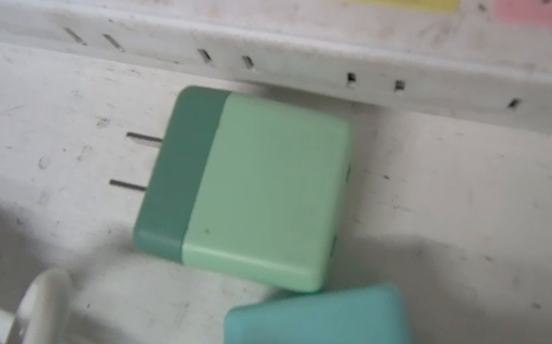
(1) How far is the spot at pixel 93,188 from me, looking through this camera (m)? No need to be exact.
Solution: about 0.13 m
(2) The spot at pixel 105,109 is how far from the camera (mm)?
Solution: about 136 mm
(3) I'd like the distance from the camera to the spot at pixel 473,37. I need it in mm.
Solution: about 81 mm
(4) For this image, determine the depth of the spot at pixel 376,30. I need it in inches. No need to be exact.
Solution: about 3 in
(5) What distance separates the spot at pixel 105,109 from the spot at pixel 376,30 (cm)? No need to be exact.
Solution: about 9 cm
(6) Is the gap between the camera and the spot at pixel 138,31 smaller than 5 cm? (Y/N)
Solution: N
